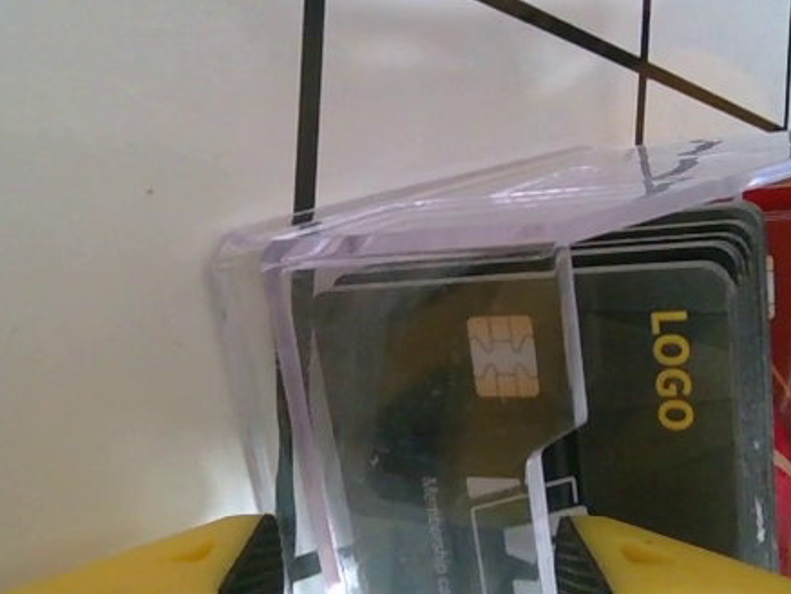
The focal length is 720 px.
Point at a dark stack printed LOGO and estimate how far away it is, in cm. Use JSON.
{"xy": [627, 395], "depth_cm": 8.6}
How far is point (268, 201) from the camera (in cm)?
10.5
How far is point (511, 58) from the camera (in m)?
0.14
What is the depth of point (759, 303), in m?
0.09
